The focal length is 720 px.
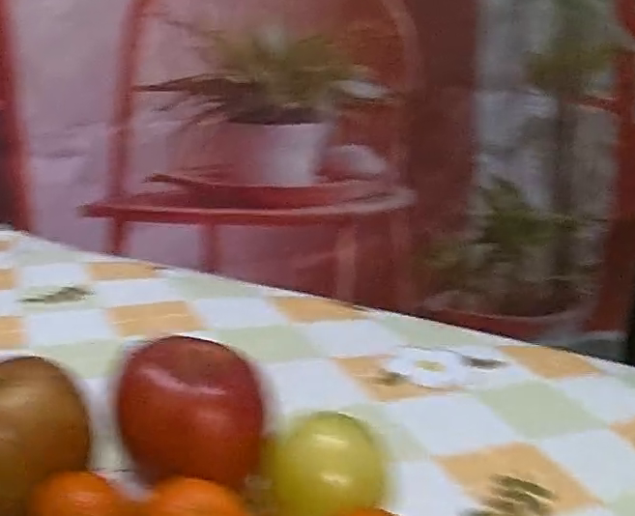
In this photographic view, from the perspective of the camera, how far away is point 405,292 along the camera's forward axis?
45.29 inches

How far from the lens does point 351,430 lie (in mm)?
259

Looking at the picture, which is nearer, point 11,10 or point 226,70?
point 11,10

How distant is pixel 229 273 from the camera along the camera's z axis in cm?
103.7

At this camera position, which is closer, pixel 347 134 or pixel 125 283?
pixel 125 283

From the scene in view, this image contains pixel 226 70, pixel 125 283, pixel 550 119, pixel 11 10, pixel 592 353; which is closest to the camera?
pixel 125 283

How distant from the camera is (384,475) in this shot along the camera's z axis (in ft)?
0.83

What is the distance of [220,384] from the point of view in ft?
0.88

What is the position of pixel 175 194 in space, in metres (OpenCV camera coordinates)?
(-0.191, -0.088, 0.975)

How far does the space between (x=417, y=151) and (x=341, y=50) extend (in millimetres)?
192

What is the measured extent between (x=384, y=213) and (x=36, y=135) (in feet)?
1.69

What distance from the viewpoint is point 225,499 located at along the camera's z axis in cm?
23.7

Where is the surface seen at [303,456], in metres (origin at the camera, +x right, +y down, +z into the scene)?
(-0.004, 0.069, 0.249)

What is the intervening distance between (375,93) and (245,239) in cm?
28.8

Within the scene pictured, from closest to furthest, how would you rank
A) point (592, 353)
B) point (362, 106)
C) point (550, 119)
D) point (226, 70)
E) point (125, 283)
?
point (125, 283) < point (226, 70) < point (362, 106) < point (550, 119) < point (592, 353)

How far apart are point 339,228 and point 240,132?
0.683 ft

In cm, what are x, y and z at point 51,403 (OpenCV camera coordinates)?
(-9.5, 5.2, 24.3)

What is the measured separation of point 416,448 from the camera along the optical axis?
339 mm

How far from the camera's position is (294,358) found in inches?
16.75

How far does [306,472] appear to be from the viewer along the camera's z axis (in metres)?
0.25

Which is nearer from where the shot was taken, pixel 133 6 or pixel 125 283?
pixel 125 283

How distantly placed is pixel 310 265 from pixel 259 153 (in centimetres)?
18.6

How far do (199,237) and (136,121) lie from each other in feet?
0.61
